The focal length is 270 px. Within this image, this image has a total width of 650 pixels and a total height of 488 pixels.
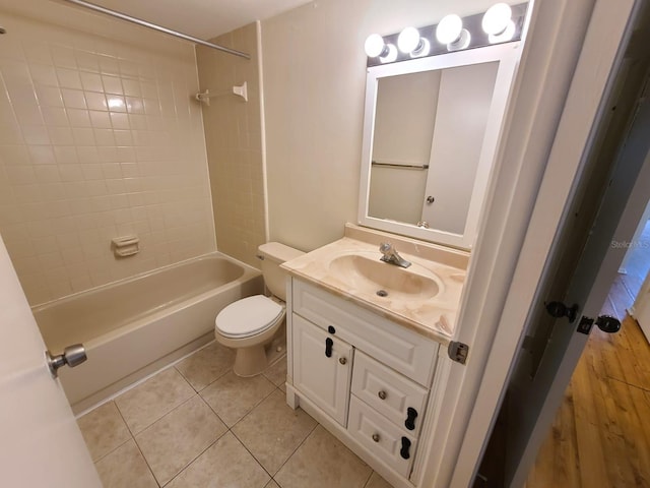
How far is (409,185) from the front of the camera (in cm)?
138

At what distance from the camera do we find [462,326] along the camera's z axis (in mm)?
621

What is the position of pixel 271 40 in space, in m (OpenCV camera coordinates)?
(-0.32, -1.23, 1.63)

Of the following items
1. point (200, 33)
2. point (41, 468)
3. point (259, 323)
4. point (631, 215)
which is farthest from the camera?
point (200, 33)

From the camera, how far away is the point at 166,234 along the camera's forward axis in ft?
7.49

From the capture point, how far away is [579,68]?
402 millimetres

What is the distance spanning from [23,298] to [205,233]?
2038 mm

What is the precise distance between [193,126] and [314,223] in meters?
1.39

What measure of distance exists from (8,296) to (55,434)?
272mm

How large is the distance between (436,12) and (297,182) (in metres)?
1.08

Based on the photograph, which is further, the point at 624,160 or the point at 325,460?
the point at 325,460

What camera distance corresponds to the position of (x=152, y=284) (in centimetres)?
226

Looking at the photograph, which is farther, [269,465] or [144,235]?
[144,235]

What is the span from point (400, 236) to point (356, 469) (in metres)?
1.11

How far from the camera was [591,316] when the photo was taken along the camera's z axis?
2.32ft

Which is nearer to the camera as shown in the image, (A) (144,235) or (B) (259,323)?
(B) (259,323)

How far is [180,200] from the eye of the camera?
2303 millimetres

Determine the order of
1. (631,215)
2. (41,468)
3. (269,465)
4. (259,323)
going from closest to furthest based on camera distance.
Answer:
1. (41,468)
2. (631,215)
3. (269,465)
4. (259,323)

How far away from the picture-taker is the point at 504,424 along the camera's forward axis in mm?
1318

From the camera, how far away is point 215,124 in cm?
216

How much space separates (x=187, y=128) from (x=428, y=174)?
195 centimetres

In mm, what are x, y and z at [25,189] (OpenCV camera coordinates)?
(-1801, -327, 1629)

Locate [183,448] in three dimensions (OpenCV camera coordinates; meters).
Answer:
(-0.68, 0.99, 1.31)
